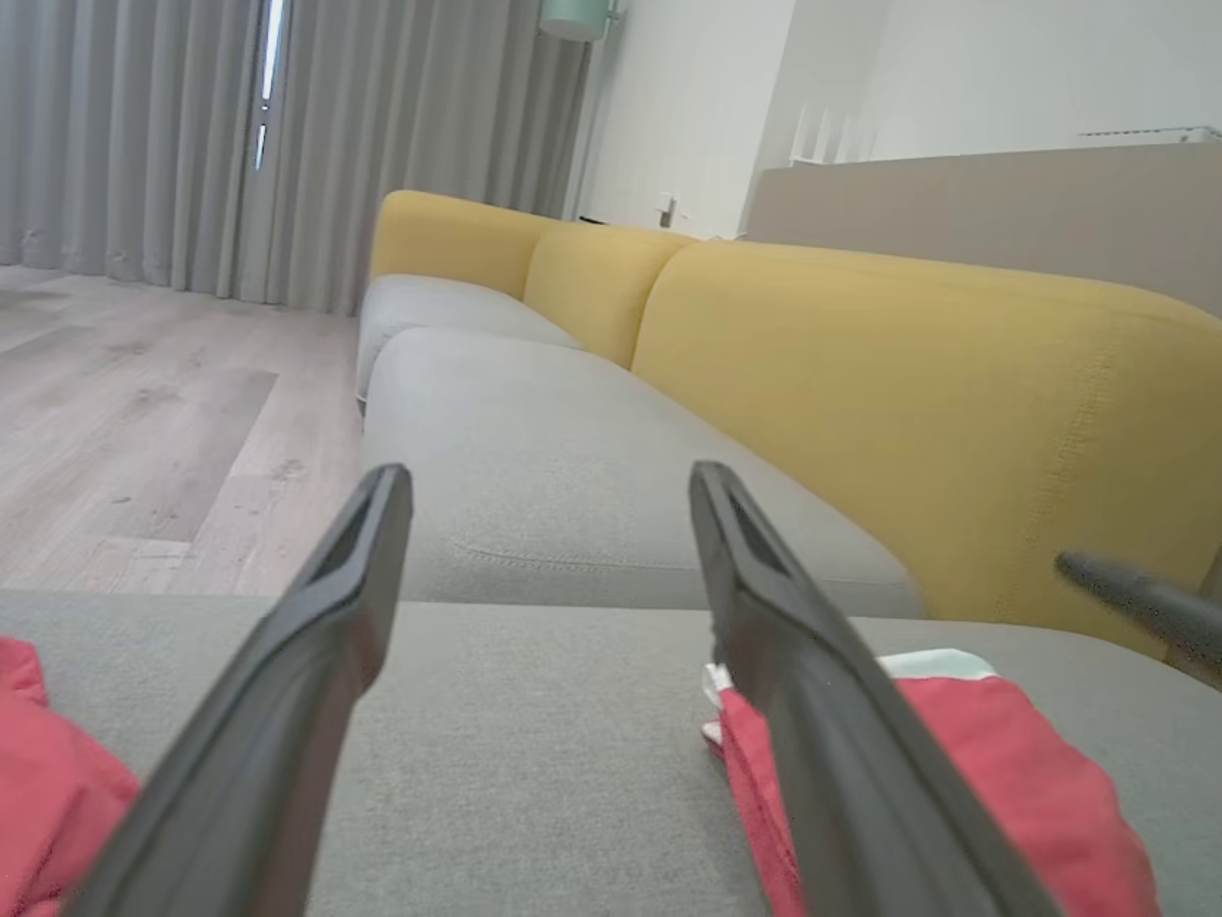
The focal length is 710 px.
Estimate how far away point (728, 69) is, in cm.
209.5
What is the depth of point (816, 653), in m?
0.071
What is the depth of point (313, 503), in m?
1.388
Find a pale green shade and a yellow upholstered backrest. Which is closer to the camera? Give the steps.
Pale green shade: pixel (574, 18), depth ≈ 293.5 cm
Yellow upholstered backrest: pixel (1015, 414), depth ≈ 73.6 cm
Compare the depths: 73.6 < 293.5
Closer: yellow upholstered backrest
